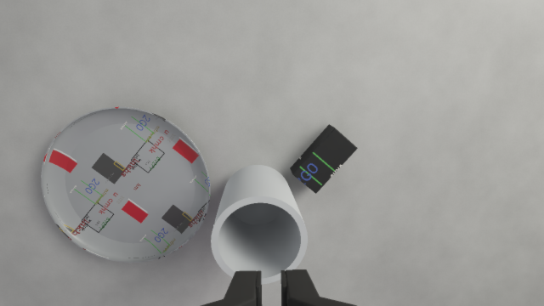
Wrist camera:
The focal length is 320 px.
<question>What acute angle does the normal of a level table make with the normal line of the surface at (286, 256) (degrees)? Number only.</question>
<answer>90</answer>
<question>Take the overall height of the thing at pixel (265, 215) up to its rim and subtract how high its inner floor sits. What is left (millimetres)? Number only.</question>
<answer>78</answer>
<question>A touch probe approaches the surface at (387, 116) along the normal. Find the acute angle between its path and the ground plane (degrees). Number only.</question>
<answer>90</answer>
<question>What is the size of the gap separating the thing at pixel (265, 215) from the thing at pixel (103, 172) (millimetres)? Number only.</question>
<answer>10</answer>
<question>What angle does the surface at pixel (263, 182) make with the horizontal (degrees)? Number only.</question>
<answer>89</answer>
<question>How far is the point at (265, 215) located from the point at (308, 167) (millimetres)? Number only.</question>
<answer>63</answer>
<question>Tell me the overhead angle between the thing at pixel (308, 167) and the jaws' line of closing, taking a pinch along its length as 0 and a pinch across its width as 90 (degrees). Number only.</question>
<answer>48</answer>
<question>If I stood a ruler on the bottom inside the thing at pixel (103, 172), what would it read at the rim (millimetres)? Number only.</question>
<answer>8</answer>
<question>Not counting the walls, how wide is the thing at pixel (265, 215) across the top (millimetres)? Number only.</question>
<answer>54</answer>
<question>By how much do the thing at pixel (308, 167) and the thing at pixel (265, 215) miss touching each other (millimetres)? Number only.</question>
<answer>9</answer>
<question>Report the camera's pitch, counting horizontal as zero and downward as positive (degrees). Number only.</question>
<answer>76</answer>
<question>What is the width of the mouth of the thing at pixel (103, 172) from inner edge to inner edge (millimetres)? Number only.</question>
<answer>134</answer>
